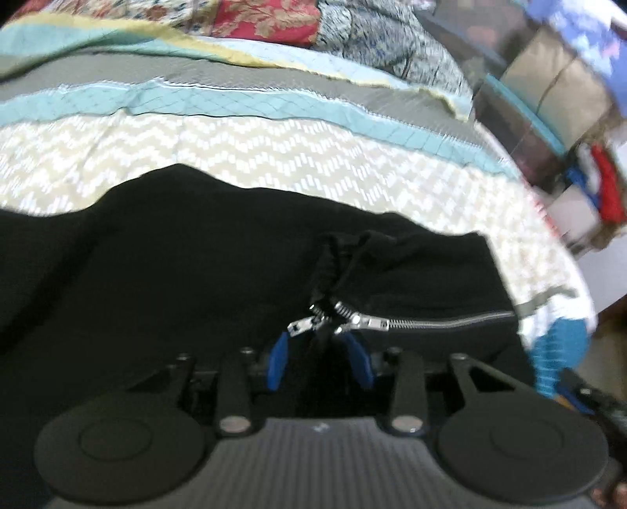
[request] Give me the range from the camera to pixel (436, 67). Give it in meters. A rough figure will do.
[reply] ~0.59 m
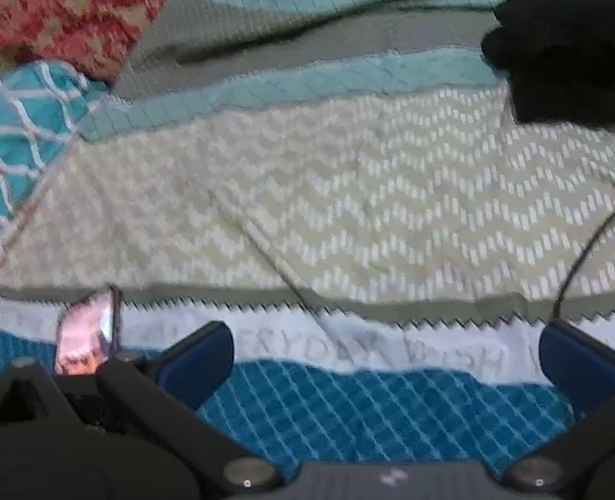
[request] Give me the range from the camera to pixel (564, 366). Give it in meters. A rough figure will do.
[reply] ~0.11 m
